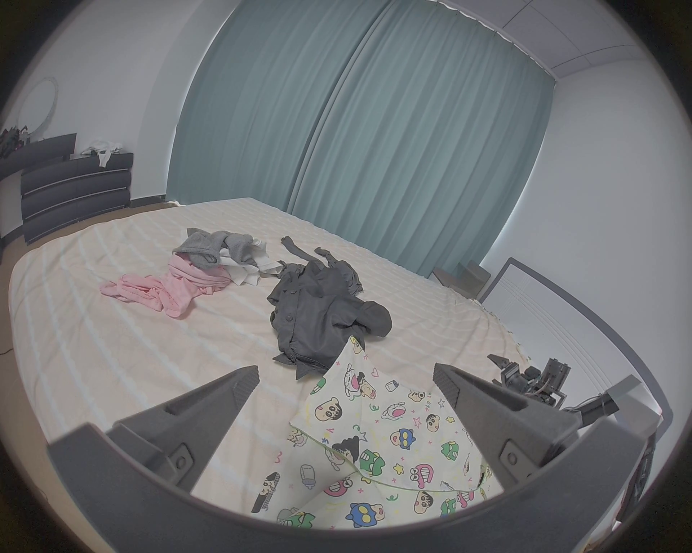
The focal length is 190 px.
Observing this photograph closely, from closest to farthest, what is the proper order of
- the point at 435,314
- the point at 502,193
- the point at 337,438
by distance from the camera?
the point at 337,438
the point at 435,314
the point at 502,193

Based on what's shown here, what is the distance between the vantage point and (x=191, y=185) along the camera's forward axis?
1.476 metres

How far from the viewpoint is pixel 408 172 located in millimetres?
1245

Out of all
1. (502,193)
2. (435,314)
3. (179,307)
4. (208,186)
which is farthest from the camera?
(208,186)

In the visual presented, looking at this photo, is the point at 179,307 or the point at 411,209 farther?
the point at 411,209

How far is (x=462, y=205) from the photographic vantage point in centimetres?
131.8

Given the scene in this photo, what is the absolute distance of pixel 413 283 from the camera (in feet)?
3.425

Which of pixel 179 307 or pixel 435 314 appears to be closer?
pixel 179 307

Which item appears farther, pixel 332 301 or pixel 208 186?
pixel 208 186

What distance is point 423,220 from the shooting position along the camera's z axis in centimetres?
139.1

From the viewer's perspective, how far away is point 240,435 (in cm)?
19.4

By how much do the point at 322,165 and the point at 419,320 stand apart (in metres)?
1.288

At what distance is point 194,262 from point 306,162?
4.132 ft

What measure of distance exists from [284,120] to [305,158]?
38.4 cm

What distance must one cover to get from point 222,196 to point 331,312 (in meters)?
1.826

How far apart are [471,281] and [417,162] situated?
3.395 feet

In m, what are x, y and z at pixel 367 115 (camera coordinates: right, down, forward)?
(0.157, -1.190, 1.101)

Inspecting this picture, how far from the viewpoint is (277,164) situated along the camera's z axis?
1328 mm

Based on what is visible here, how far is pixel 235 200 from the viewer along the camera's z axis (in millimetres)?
1079

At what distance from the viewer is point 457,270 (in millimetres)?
1578

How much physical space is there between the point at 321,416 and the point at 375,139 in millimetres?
1565

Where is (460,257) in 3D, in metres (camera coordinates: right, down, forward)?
(1.042, -0.174, 1.532)

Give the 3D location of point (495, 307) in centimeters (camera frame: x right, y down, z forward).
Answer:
(104.9, 21.4, 107.5)
